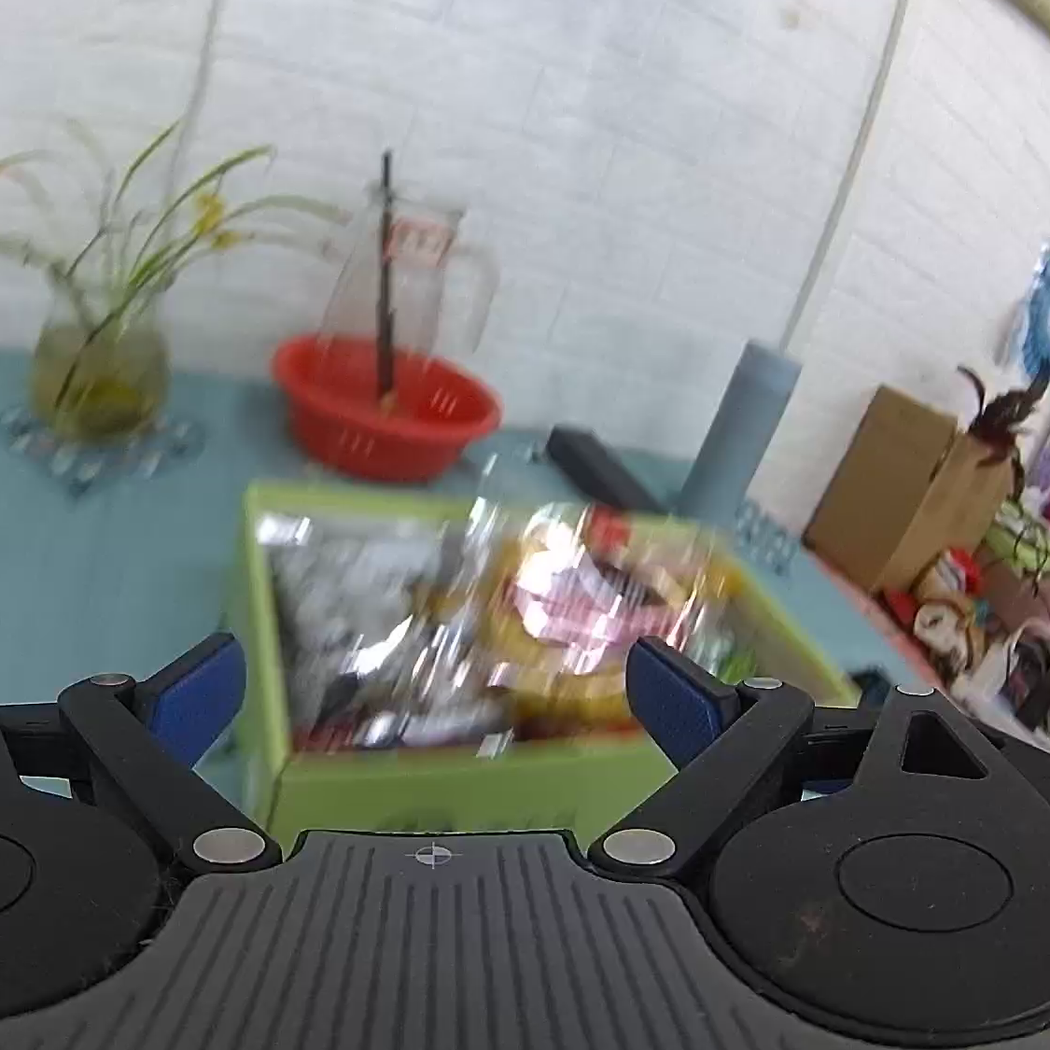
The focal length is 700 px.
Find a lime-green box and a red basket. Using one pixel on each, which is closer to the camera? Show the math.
Lime-green box: at (580, 786), depth ≈ 24.1 cm
Red basket: at (336, 415), depth ≈ 48.8 cm
Compare the depths: 24.1 < 48.8
Answer: lime-green box
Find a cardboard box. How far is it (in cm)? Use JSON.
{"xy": [912, 491], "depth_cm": 76.6}
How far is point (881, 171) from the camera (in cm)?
65.7
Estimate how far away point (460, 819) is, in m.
0.231
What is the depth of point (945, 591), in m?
0.771
